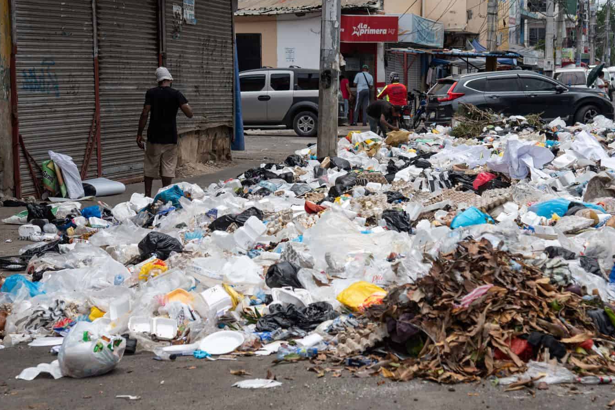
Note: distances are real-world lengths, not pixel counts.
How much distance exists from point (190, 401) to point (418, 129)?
49.4ft

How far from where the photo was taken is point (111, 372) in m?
4.46

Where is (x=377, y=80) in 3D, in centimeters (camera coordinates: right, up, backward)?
(246, 437, -2845)

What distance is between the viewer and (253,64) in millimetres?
29878

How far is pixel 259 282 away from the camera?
5.76 metres

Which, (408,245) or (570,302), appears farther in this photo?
(408,245)

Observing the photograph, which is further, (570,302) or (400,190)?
(400,190)

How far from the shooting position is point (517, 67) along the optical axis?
32008 millimetres

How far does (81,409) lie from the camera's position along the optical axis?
12.8ft

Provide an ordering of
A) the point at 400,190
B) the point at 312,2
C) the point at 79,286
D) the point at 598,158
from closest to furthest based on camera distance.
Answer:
the point at 79,286
the point at 400,190
the point at 598,158
the point at 312,2

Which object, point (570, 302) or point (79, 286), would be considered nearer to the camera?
point (570, 302)

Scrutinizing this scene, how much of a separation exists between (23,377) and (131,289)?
1.31 meters

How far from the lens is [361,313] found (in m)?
5.04

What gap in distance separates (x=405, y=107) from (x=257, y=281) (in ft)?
48.6

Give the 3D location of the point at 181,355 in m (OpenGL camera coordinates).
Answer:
(-0.72, -0.86, -4.71)

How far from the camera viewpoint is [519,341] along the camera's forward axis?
4.16 m

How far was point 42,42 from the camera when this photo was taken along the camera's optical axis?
10512 mm

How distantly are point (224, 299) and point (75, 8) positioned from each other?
285 inches

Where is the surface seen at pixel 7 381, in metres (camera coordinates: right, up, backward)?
(-1.58, -0.93, -4.38)

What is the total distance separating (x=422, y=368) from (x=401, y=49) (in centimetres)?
2571

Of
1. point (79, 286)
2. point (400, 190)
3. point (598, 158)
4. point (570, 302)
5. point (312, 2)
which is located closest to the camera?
point (570, 302)

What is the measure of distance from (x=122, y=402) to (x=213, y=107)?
37.5 feet

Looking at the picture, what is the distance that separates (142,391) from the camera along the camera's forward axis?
413 cm
